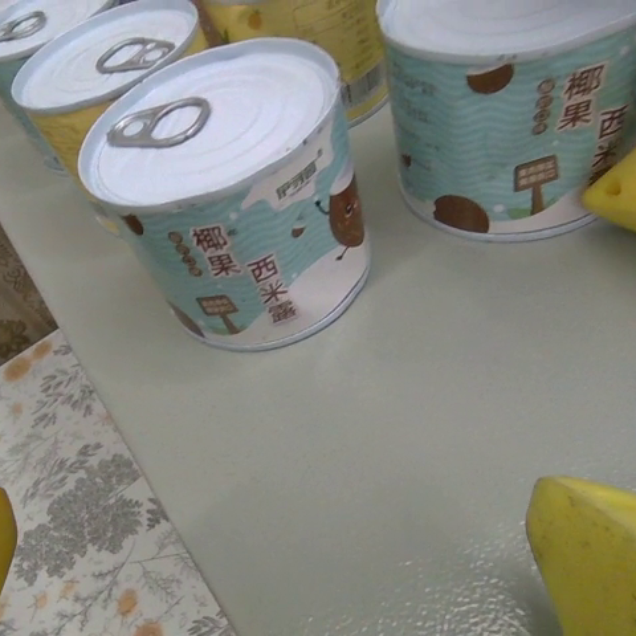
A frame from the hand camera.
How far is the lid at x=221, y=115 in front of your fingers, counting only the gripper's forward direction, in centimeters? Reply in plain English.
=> Measured along the approach axis, the fingertips are short of the lid at x=221, y=115 by 8.1 centimeters.
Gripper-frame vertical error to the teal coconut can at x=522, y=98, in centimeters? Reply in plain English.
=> The gripper's vertical error to the teal coconut can at x=522, y=98, expressed in its own frame, is 6.6 centimeters up.
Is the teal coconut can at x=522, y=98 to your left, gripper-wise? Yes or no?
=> no
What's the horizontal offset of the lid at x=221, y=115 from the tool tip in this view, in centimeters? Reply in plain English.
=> The lateral shift required before the jaws line up with the lid at x=221, y=115 is 1.3 centimeters to the left.
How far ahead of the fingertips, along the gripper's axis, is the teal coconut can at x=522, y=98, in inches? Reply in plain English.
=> Moving straight along its axis, the tool tip reaches the level of the teal coconut can at x=522, y=98 after 2.7 inches.
